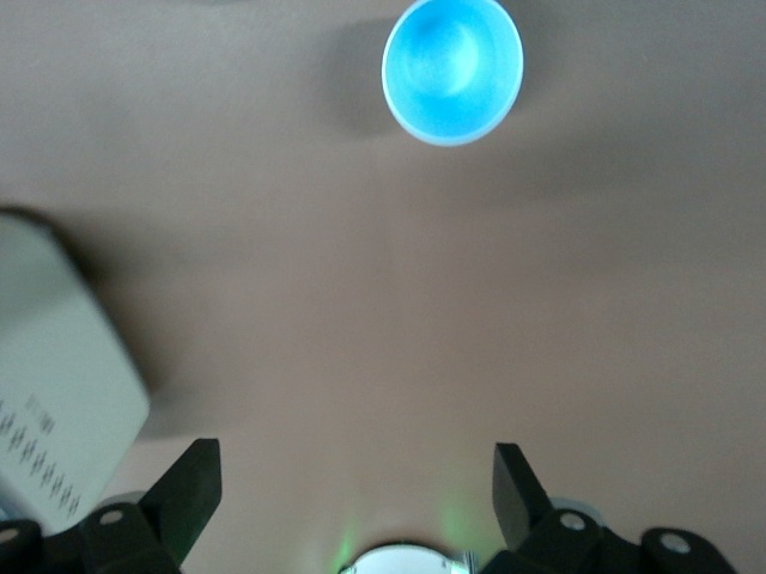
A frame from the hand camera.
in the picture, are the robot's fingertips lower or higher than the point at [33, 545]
higher
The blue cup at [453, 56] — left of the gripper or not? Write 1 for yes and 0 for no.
0
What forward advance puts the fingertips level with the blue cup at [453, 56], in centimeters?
17.4
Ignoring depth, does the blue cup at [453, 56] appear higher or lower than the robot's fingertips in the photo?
higher
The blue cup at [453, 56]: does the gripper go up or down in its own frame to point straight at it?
up
